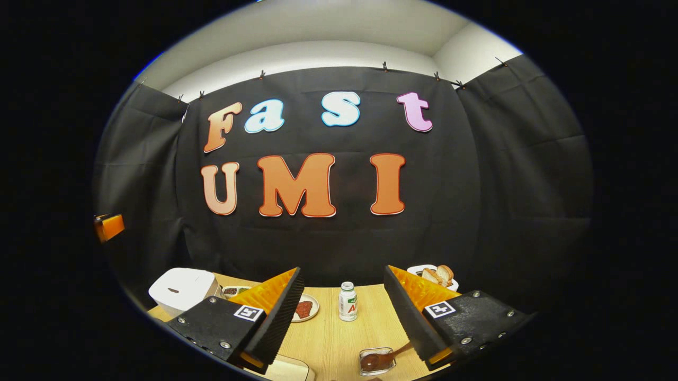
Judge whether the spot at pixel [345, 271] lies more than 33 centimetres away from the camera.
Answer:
yes
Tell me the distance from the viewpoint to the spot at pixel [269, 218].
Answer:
75.8 centimetres
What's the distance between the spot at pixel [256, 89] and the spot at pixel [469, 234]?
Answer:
157.4 centimetres
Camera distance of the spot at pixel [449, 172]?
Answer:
74.8 centimetres
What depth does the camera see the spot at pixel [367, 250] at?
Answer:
76.9 centimetres
